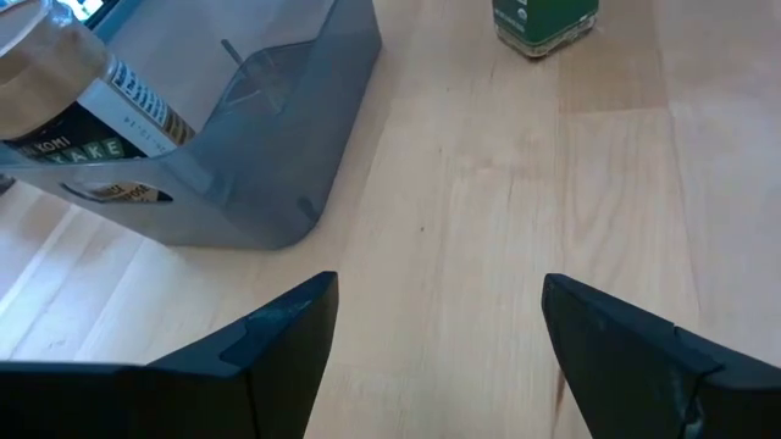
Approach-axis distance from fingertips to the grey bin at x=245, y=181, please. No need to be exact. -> 0.06m in the pointing direction.
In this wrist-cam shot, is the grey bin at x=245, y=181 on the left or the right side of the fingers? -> For the grey bin at x=245, y=181, it's left.
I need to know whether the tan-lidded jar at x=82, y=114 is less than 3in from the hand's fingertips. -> nope
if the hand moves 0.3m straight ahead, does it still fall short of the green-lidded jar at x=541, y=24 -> nope
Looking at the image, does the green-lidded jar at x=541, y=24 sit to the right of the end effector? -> yep
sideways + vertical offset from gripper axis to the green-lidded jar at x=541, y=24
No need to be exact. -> It's 0.07m right and 0.08m up in the gripper's frame.
